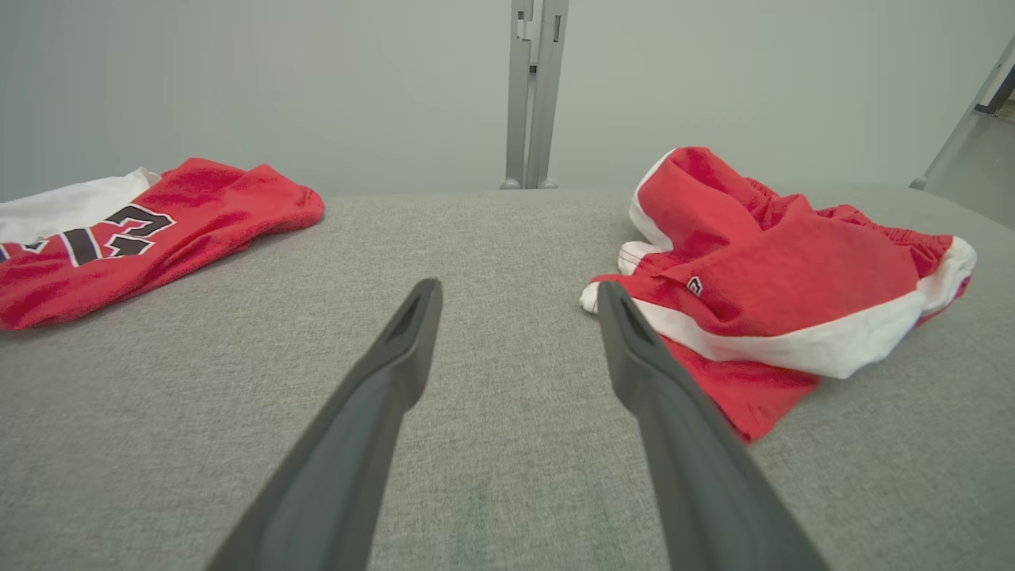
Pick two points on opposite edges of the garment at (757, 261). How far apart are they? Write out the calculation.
Actual size ≈ 16.8 cm
Edges: (648, 172), (878, 359)
Size in pixels = √((878 - 648)² + (359 - 172)²) = 296 px
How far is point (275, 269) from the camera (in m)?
0.27
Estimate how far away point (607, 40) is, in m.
0.58
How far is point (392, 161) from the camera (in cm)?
65.2
